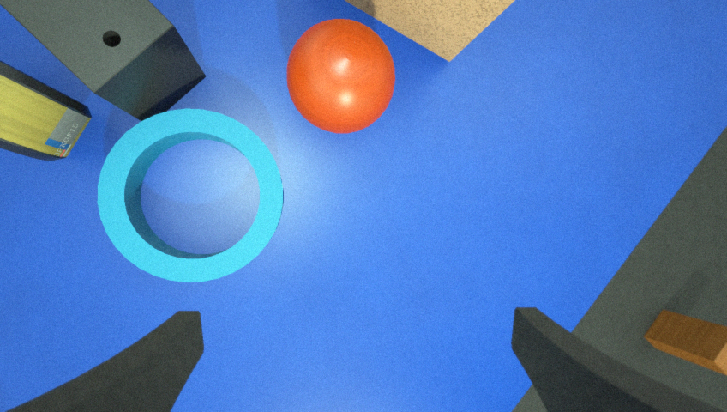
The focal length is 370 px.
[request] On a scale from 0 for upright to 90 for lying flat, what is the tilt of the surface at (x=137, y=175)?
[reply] 0°
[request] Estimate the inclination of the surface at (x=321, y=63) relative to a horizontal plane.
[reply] 25°
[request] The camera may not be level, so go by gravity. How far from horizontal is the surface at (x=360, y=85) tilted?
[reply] 25°
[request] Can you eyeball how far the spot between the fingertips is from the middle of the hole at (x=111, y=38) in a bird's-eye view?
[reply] 158mm
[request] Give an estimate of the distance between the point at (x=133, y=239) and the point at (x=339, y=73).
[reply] 152mm
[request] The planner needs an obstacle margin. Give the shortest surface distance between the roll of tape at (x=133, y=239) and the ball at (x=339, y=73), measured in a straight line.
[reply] 29mm
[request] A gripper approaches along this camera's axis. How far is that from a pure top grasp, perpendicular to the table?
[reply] 11°
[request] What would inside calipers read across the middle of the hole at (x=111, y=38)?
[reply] 8mm
